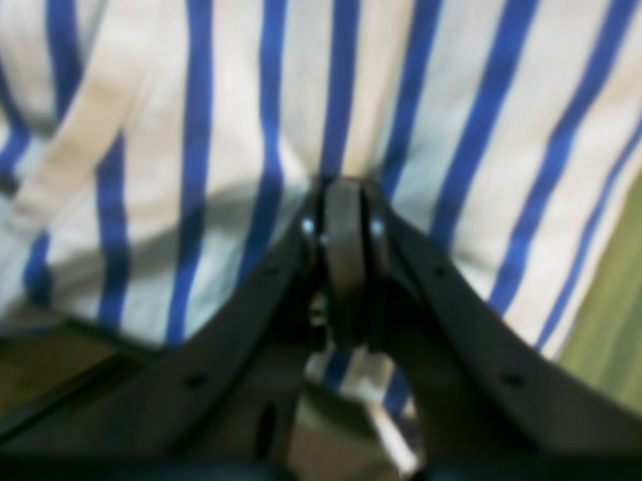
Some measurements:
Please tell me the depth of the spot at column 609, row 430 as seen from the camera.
about 4.7 cm
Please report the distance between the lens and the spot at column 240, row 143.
about 12.1 cm
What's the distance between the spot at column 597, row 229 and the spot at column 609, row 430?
about 9.5 cm
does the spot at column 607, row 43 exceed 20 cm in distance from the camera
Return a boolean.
false
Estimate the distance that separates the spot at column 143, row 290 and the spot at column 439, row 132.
about 10.3 cm
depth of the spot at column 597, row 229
about 12.1 cm
